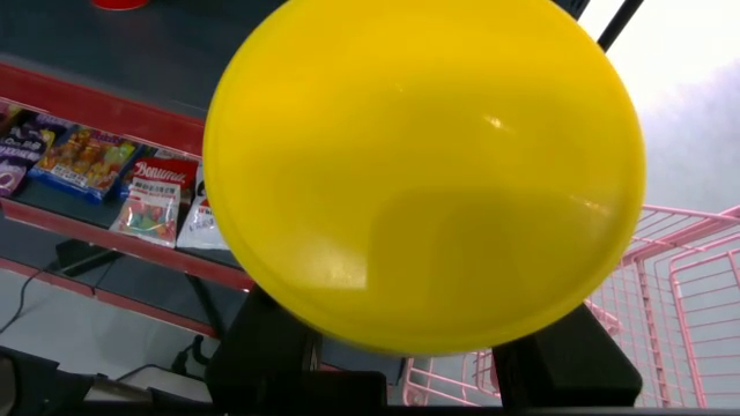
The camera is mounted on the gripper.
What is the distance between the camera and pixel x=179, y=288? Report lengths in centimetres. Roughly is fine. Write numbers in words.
one hundred eight centimetres

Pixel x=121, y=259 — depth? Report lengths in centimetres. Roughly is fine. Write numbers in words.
one hundred eleven centimetres

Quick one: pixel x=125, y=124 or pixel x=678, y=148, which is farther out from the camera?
pixel x=678, y=148

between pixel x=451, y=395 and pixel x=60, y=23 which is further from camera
pixel x=451, y=395

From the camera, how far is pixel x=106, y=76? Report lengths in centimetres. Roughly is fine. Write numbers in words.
thirty-seven centimetres

